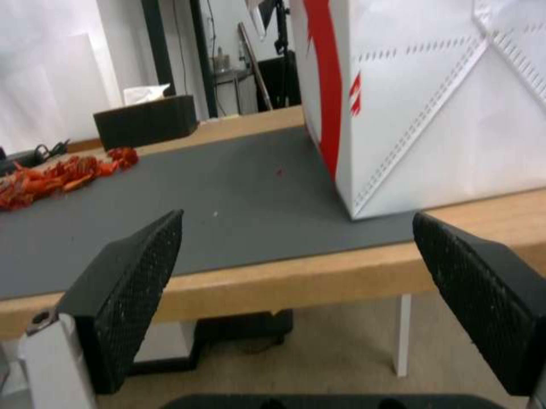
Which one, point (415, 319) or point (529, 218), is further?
point (415, 319)

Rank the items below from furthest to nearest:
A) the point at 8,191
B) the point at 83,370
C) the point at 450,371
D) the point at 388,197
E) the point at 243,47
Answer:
the point at 243,47, the point at 450,371, the point at 8,191, the point at 388,197, the point at 83,370

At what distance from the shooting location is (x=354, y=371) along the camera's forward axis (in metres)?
1.019

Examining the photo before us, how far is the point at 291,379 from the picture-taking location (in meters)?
1.030

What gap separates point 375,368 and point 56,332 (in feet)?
3.701

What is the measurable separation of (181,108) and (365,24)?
0.581 m

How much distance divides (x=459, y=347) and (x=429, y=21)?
1148 millimetres

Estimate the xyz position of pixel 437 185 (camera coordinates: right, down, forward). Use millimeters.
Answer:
(131, -13, 220)

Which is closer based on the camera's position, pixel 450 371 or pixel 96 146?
pixel 96 146

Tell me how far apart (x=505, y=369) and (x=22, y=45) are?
1115 millimetres

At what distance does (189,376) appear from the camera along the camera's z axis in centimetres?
110.5

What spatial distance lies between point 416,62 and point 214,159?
34.4cm

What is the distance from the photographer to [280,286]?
195 millimetres

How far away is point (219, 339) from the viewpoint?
3.913 feet

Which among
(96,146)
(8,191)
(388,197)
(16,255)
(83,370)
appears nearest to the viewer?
(83,370)

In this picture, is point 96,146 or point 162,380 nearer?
point 96,146

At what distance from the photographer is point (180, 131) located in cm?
69.4

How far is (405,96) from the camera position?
19.9 centimetres

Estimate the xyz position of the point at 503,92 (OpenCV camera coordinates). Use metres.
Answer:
(0.169, -0.064, 0.200)

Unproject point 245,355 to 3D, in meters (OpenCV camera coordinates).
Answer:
(-0.117, 0.462, 1.141)

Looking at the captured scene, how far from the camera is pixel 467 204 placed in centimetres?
22.4

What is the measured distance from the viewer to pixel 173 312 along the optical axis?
207mm

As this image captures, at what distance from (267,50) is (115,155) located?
2.457 m
